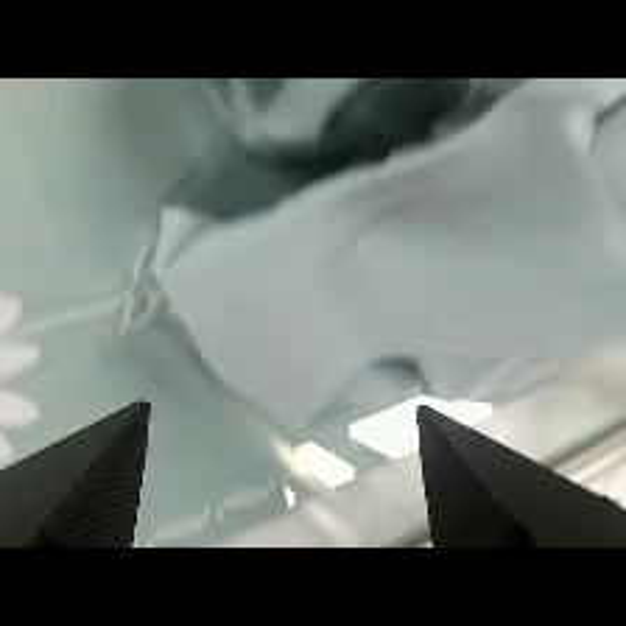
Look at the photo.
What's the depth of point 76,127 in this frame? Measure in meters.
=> About 0.266 metres
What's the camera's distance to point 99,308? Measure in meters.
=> About 0.277 metres
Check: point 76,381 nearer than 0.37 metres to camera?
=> Yes
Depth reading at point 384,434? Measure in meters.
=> About 0.355 metres
